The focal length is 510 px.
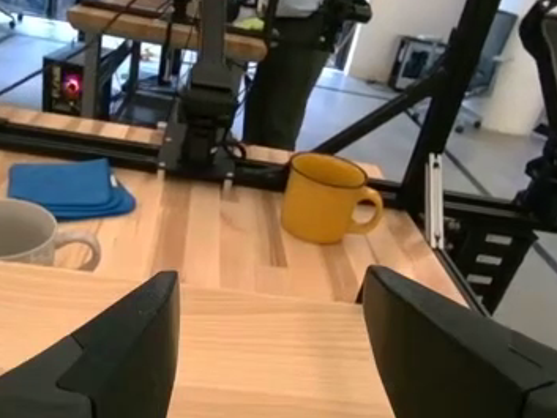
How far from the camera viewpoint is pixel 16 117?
88.0cm

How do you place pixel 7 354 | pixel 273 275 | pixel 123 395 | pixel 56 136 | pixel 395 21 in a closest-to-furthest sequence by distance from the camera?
pixel 123 395, pixel 7 354, pixel 273 275, pixel 56 136, pixel 395 21

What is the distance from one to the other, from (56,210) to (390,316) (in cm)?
62.5

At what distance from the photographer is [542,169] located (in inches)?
36.63

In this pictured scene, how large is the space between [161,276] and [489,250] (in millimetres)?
955

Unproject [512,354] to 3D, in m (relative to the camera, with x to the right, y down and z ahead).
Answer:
(0.030, 0.019, 0.071)

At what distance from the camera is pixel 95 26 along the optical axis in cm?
200.5

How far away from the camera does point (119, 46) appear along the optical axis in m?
2.892

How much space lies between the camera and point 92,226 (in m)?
0.641

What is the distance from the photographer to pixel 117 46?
2900 millimetres

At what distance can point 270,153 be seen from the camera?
1.011 m

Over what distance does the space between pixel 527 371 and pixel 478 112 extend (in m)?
5.465

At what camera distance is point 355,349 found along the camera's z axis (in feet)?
1.148

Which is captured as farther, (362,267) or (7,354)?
(362,267)

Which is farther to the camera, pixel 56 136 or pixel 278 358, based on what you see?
pixel 56 136

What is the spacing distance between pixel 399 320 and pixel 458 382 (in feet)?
0.060

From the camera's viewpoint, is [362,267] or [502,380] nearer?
[502,380]

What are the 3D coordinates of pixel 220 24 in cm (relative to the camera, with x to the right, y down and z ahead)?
(-9.1, -28.2, 77.0)

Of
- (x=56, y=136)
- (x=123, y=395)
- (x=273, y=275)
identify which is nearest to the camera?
(x=123, y=395)

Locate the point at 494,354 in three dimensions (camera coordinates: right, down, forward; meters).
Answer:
(0.028, 0.019, 0.071)

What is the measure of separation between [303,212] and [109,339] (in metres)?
0.654

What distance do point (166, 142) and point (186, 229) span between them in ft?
0.804

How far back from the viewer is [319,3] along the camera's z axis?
223.5 centimetres
